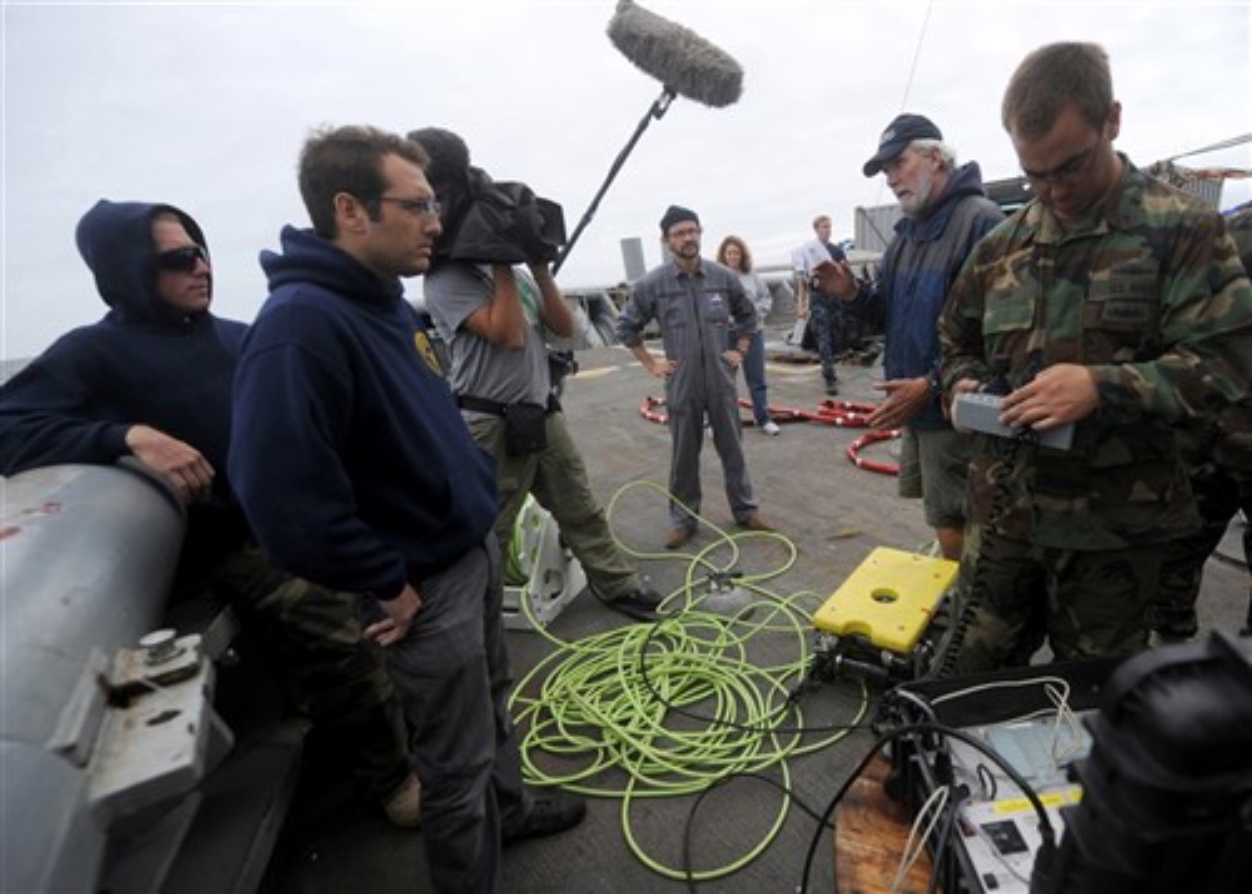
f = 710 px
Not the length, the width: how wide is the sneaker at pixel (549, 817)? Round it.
0.1 m
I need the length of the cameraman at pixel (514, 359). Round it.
1.5 m
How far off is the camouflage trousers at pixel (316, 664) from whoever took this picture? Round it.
1.7 m
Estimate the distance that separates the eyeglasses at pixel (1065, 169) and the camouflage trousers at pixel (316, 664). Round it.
1.9 m
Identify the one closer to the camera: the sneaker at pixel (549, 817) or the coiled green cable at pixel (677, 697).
the sneaker
